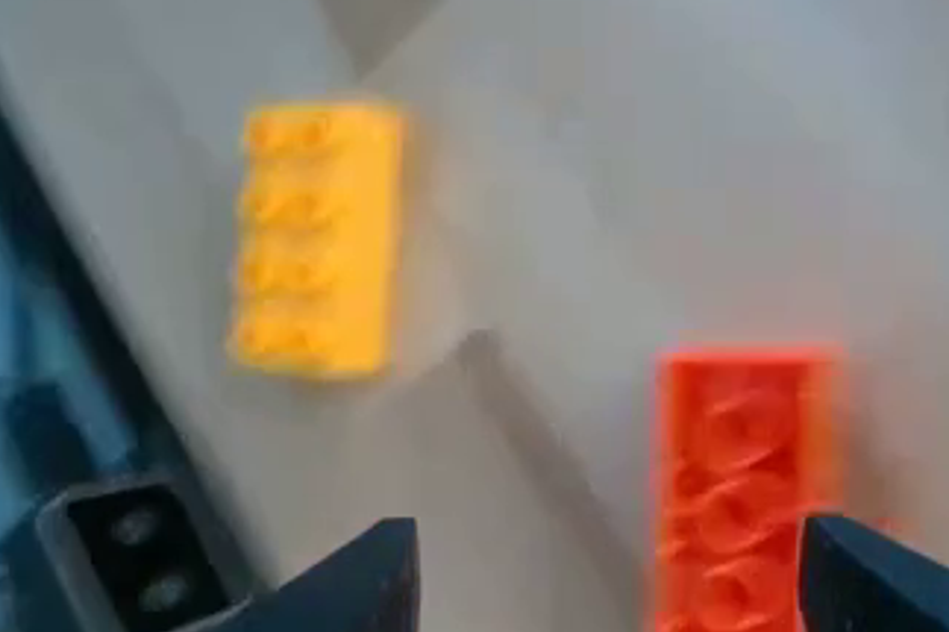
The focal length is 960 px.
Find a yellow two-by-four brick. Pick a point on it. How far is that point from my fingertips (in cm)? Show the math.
Where the fingertips would meet: at (624, 551), depth ≈ 10.9 cm
Yellow two-by-four brick: at (315, 268), depth ≈ 22.1 cm
Ahead = object depth − fingertip depth = 22.1 − 10.9 = 11.2 cm
Right of the fingertips ≈ -6.1 cm
Down from the fingertips ≈ -4.6 cm
Straight-line distance = √(ahead² + right² + down²) = √(11.2² + (-6.1)² + (-4.6)²) = 13.6 cm
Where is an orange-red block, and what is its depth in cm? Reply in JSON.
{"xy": [744, 401], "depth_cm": 18.1}
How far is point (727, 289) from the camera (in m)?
0.203
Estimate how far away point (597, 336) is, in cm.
21.5
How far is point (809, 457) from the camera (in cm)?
17.9
